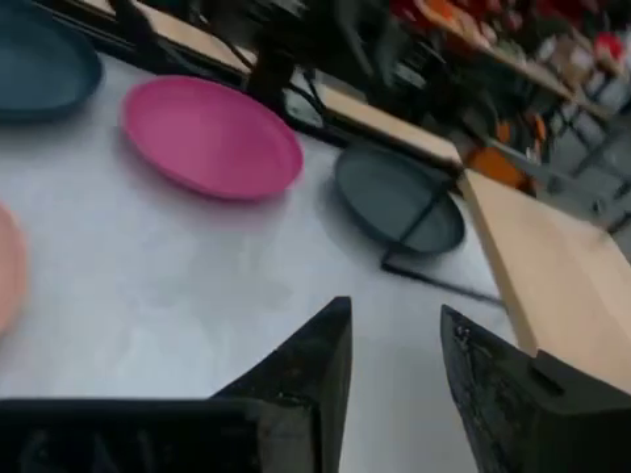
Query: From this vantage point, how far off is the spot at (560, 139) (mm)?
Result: Maybe 3468 millimeters.
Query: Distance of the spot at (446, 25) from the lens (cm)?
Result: Depth: 247.3 centimeters.
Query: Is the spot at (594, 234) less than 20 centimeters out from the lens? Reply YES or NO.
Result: NO.
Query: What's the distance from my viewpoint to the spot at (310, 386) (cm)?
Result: The camera is 6.3 centimeters from the spot at (310, 386).
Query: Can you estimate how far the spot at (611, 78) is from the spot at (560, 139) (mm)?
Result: Just about 616 millimeters.
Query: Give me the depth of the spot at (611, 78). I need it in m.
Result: About 2.969 meters.
